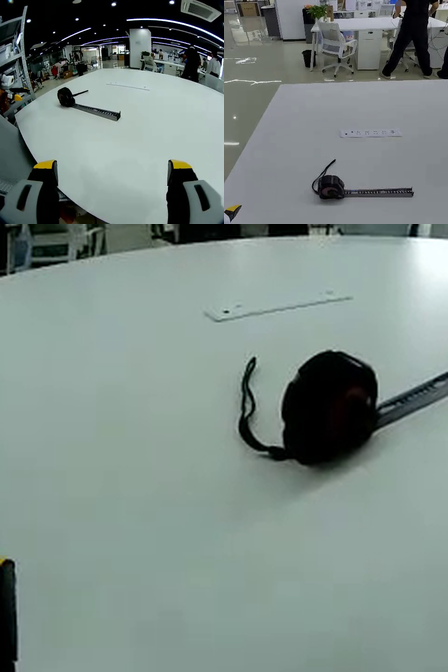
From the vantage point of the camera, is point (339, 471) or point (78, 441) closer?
point (339, 471)

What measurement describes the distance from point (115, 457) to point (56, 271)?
776 millimetres

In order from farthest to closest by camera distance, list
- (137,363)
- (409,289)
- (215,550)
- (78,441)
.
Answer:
(409,289)
(137,363)
(78,441)
(215,550)

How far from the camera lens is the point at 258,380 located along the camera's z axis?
1.406 ft

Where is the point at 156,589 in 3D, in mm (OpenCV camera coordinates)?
(-43, 90, 235)

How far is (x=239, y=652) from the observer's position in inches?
7.96

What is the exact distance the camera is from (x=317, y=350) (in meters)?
0.49

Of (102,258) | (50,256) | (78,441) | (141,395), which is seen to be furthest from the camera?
(50,256)

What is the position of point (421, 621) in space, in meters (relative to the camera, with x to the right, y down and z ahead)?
(0.118, 0.113, 0.205)

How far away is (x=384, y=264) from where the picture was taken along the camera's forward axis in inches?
37.04

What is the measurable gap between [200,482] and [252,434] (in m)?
0.08

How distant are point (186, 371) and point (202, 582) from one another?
0.892 feet

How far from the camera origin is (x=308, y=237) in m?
1.21

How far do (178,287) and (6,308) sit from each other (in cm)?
35.4

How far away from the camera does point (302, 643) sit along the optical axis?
20.4 centimetres

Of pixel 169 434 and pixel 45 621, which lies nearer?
pixel 45 621

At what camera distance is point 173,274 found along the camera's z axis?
0.78 meters

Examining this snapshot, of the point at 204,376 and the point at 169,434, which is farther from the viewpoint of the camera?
the point at 204,376

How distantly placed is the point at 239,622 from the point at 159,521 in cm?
9.6

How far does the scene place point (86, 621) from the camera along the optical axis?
214mm

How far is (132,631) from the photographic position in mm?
211

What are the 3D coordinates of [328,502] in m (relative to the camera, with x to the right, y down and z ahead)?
(0.078, 0.043, 0.290)

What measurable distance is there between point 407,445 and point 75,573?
0.30m
